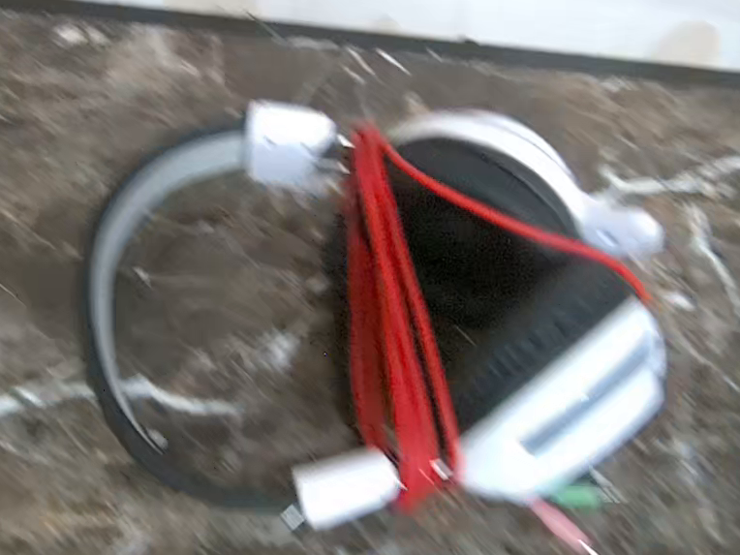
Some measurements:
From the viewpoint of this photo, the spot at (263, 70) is 36.5 centimetres away.
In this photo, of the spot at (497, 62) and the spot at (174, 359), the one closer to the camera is the spot at (174, 359).
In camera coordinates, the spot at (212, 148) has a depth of 27.9 centimetres.
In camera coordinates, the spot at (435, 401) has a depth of 24.2 centimetres.
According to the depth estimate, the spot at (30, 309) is 26.8 centimetres from the camera.
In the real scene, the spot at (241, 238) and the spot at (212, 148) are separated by 5.1 centimetres, point to point.
